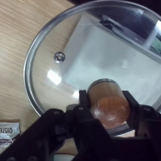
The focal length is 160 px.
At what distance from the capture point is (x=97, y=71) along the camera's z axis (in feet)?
0.73

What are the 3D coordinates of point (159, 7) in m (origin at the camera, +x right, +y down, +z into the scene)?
(0.450, -0.421, 0.955)

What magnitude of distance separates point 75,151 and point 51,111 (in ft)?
0.96

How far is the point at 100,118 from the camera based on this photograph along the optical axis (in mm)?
143

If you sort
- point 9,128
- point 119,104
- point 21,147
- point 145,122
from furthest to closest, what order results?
point 9,128, point 119,104, point 145,122, point 21,147

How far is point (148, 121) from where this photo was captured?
104 millimetres

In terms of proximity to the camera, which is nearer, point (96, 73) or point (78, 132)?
point (78, 132)

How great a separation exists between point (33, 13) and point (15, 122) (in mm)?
211

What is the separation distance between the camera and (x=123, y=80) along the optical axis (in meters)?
0.22

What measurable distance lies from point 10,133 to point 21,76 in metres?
0.12

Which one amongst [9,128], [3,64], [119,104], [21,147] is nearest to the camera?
[21,147]

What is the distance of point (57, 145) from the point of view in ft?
0.39

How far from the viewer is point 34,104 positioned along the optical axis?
212 mm

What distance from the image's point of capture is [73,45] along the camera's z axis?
22.0cm

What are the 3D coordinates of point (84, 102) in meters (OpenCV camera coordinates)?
(0.004, 0.019, 0.139)

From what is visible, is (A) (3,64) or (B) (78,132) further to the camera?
(A) (3,64)

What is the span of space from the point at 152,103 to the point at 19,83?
0.685 feet

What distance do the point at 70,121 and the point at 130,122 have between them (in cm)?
5.8

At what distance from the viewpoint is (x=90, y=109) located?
0.15 meters

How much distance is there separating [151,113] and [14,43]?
0.21 m

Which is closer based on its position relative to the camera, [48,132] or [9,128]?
[48,132]

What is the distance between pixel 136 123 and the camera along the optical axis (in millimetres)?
135

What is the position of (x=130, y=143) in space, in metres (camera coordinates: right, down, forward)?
(0.028, 0.035, 0.093)
